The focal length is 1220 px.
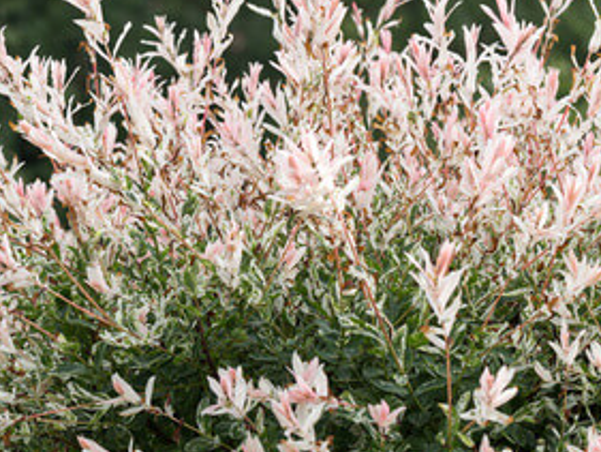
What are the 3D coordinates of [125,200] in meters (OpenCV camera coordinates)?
(-0.33, -0.05, 2.30)

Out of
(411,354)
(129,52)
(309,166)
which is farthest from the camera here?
(129,52)

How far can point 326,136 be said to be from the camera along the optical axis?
7.88 feet

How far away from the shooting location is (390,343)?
6.67 feet

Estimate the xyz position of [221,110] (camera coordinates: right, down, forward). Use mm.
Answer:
(-172, -251, 2652)

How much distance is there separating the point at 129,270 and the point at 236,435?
0.48 m

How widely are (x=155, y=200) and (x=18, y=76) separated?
13.5 inches

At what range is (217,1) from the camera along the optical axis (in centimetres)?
250

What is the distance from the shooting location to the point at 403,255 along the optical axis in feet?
7.99

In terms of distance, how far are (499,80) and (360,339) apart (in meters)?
0.74

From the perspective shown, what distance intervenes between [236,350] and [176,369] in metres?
0.12

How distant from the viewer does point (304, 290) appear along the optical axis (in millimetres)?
2367

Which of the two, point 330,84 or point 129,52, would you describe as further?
point 129,52

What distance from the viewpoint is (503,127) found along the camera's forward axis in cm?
262

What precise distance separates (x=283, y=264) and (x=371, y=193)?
0.21 metres

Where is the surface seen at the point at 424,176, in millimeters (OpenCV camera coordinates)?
(253, -101, 2493)

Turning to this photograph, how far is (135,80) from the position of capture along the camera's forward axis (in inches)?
92.0

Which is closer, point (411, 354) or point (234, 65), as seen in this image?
point (411, 354)

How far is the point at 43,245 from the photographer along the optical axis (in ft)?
7.74

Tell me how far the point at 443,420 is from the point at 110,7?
553 inches

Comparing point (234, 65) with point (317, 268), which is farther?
point (234, 65)

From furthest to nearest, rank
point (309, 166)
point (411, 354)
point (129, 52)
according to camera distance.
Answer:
point (129, 52)
point (411, 354)
point (309, 166)

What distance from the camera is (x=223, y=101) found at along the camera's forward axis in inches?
105
